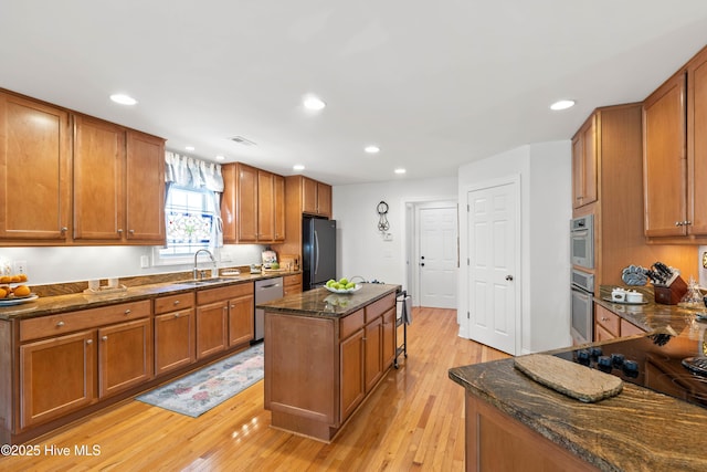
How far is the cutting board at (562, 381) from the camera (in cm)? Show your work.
Opposite edges: (514, 358), (618, 393)
Actual size ≈ 32.8 cm
Apparent size = √((618 − 514)² + (393 − 358)²) = 110 px
Focal length ≈ 320 px
Depth = focal length × actual size / apparent size = 320 × 32.8 / 110 = 95.4 cm
